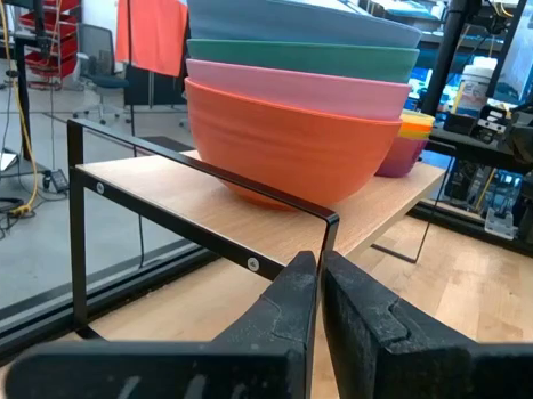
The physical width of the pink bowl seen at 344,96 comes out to 1.6 cm.
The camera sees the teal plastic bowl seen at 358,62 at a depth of 18.6 cm.
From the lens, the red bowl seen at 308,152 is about 20.2 cm away.
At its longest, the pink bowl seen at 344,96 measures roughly 12.4 cm.
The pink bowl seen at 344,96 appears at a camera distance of 18.9 cm.
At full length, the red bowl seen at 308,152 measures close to 11.9 cm.
